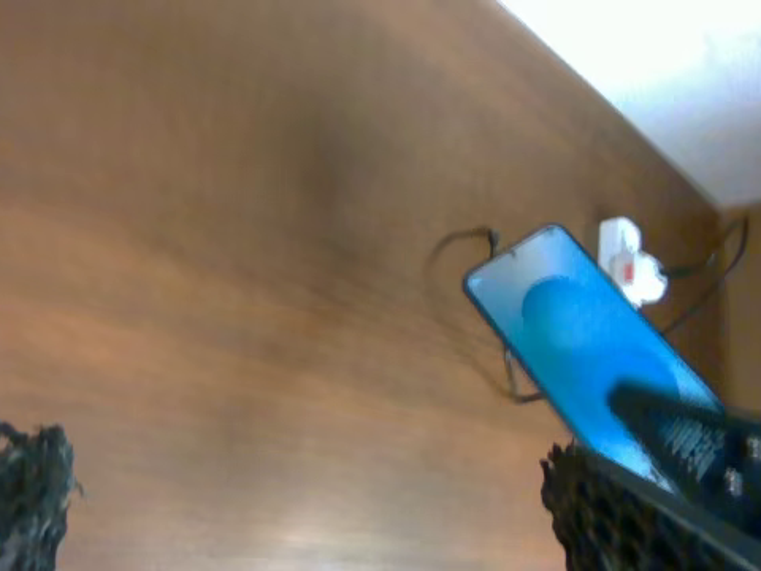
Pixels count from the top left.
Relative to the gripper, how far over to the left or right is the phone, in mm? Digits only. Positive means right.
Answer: 158
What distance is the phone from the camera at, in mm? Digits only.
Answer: 305
